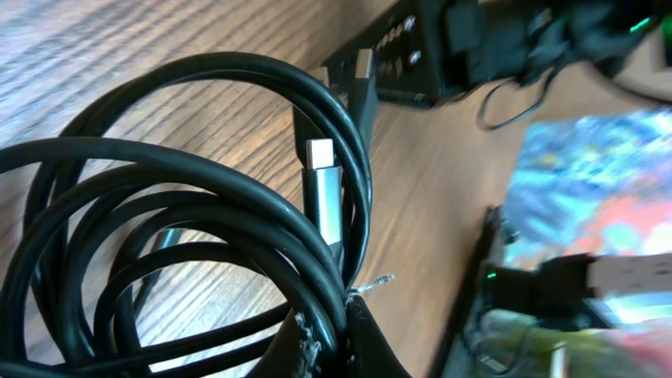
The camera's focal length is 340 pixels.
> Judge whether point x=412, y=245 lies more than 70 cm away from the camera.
nope
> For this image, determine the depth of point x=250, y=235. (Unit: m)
0.077 m
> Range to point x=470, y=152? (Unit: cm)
52.6 cm
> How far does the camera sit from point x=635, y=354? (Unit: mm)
1194 mm
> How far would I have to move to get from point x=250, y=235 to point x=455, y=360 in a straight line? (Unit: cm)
44.7 cm
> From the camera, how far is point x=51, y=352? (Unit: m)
0.143 m
